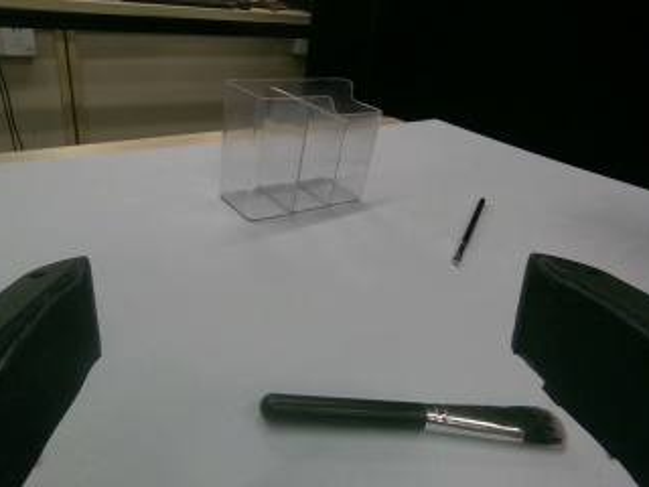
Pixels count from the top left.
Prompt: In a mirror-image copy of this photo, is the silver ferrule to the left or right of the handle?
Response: left

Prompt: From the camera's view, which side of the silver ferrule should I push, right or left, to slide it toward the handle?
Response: right

